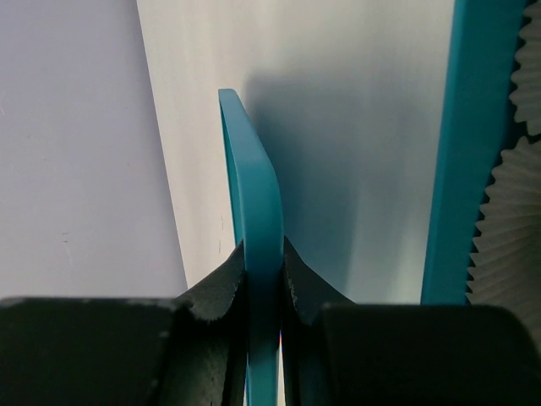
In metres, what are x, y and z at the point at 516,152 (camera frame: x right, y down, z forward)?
(0.063, -0.013, 0.084)

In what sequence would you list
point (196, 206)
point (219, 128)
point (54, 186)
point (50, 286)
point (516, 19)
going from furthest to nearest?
point (50, 286)
point (54, 186)
point (196, 206)
point (219, 128)
point (516, 19)

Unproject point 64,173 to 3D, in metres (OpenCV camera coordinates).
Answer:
(-0.306, -0.043, 0.485)

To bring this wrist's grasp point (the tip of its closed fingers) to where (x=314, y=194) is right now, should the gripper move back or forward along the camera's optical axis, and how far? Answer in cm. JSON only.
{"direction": "forward", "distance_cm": 6.0}

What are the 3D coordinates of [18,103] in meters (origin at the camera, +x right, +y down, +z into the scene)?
(-0.334, -0.131, 0.432)

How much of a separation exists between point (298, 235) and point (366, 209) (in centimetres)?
7.3

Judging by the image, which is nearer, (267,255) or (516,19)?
(516,19)

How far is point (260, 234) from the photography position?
0.322 ft

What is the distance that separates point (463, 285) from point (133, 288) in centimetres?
60.3

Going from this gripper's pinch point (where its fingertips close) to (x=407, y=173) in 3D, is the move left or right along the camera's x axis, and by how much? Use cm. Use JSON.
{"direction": "right", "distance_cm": 6.3}

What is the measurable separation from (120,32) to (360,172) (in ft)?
1.50

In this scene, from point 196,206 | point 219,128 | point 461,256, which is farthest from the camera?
point 196,206

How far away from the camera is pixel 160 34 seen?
1.279ft

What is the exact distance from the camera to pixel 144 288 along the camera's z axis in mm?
613

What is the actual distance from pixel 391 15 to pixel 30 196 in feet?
1.72

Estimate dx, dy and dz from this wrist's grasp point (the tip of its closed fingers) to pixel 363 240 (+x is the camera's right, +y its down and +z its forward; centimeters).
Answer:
(5.3, 0.3, 3.2)

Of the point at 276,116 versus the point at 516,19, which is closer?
the point at 516,19

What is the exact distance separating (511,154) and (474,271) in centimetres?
3.5

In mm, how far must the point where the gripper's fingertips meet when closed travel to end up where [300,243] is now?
92

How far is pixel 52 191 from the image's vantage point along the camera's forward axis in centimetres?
48.4

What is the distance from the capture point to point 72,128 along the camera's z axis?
47.3 centimetres

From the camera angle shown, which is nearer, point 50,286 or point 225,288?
point 225,288

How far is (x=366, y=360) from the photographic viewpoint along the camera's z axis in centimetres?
3.1

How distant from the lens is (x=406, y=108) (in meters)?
0.14

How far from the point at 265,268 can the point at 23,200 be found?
20.07 inches

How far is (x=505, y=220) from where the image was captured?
3.57 inches

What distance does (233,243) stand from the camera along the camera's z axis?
35.2 cm
